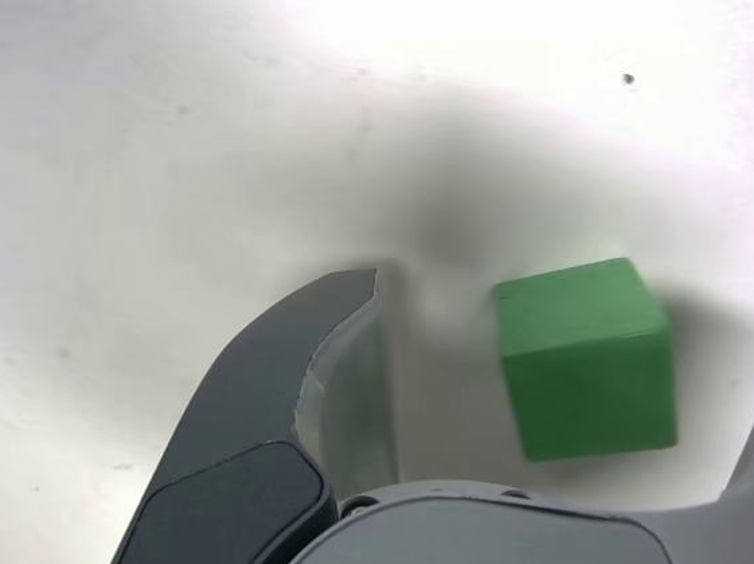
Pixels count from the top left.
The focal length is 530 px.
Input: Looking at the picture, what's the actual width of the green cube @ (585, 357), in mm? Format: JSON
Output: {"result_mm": 39}
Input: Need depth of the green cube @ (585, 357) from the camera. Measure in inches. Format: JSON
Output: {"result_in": 5.0}
